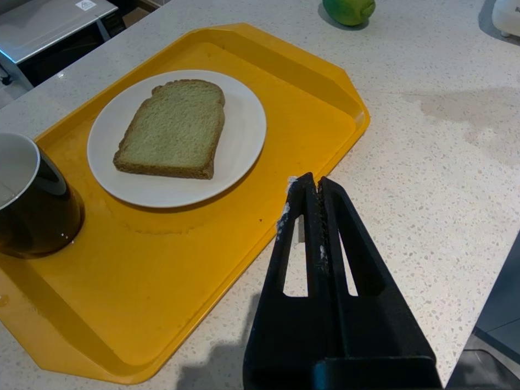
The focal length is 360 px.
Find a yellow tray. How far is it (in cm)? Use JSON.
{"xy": [162, 264], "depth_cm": 34.6}
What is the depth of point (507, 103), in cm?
45.5
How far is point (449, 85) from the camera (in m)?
0.473
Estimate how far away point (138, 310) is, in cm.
32.3
